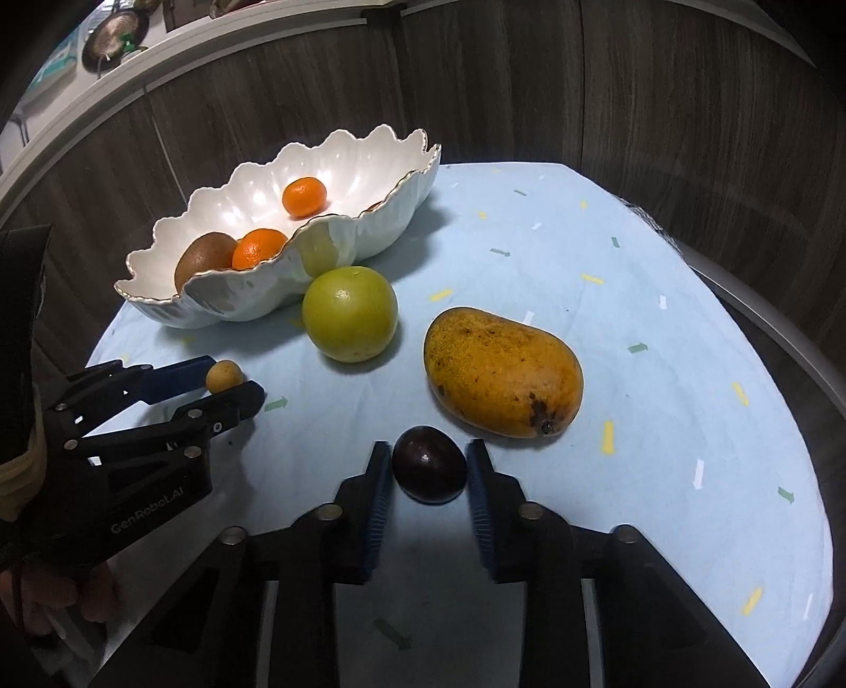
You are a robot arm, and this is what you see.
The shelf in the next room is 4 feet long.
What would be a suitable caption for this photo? Black grippers picking up fruit beside a white scalloped bowl.
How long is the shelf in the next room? 4 feet
Is the dark plum @ column 430, row 463 small enough across to fit a 20mm opening? no
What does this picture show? Two black grippers each hold a small round item over a light blue tabletop, with several fruits and a white scalloped bowl nearby.
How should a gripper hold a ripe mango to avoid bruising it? Gently, with light, even pressure
